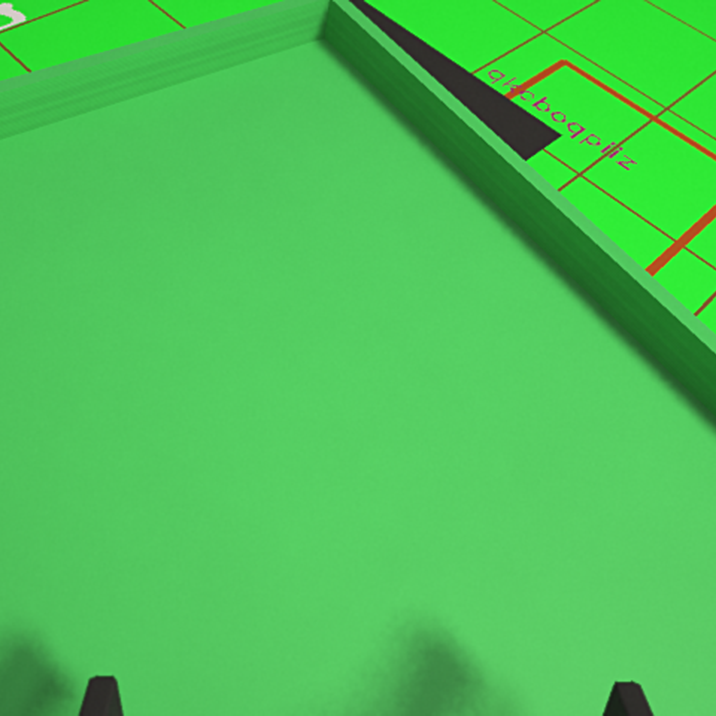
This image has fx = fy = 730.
Which is nearer the fingertip pads, the tray seen at x=242, y=421 or the spot at x=434, y=710?
The spot at x=434, y=710, it's closer.
Is the gap between the fingertips and the spot at x=132, y=299 smaller than 60mm?
no
